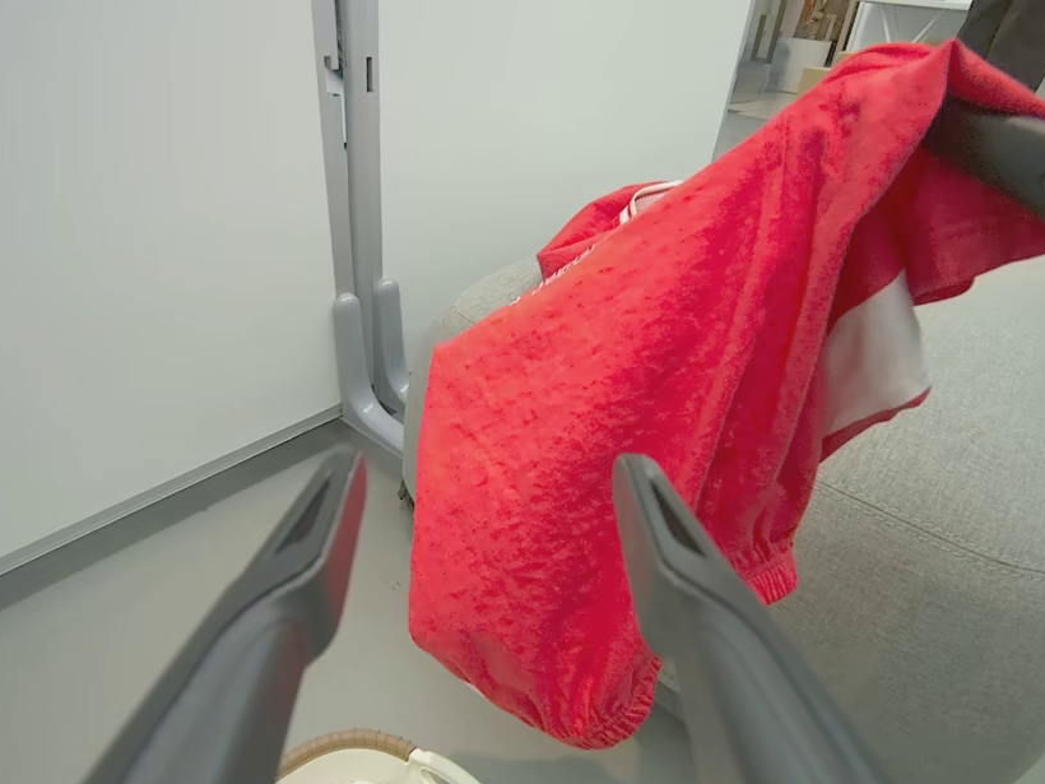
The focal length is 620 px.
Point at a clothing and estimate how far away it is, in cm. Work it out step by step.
Location: (705, 348)
Edge pixels: (423, 648), (1018, 86)
Size in the image = √((1018 - 423)² + (648 - 86)²) = 818 px
Real size ≈ 29.1 cm
Depth = focal length · real size / size in the image = 620 · 29.1 / 818 = 22.1 cm
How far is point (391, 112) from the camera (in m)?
0.73
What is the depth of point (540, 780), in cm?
54.4
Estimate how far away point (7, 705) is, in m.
0.56
